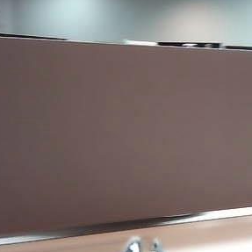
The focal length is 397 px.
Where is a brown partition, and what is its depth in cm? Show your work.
Position in the image: (107, 132)
Edge pixels: (112, 44), (112, 221)
Size in the image = 221 - 44 = 177 px
Real size ≈ 32.3 cm
Depth = focal length · real size / size in the image = 397 · 32.3 / 177 = 72.4 cm
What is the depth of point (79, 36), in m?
5.365
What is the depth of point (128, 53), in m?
0.709
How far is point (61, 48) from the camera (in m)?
0.663
